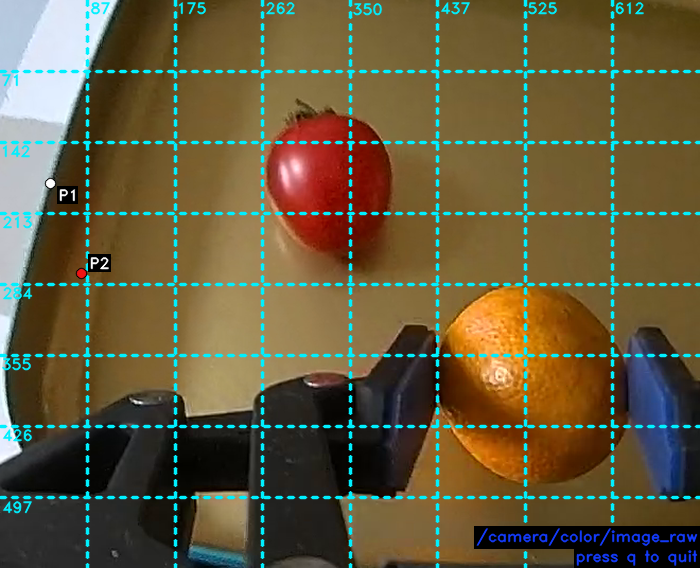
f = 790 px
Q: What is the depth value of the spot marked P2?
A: 21.2 cm
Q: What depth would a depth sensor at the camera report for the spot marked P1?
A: 19.0 cm
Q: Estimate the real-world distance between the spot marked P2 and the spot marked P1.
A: 3.1 cm
